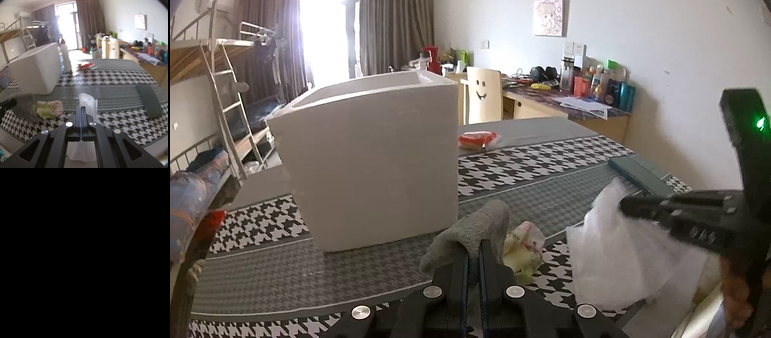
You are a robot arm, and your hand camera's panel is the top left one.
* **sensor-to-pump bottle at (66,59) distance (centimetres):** 35.7
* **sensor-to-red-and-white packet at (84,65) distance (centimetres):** 39.3
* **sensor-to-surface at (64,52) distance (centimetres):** 33.7
